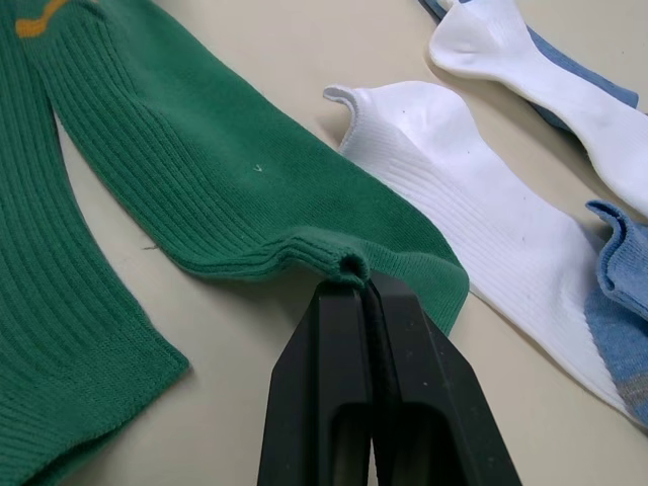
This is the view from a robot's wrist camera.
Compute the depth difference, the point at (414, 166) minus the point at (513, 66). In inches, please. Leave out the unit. -2.4
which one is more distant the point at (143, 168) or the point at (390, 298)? point at (143, 168)
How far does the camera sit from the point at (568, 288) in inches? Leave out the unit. 6.9
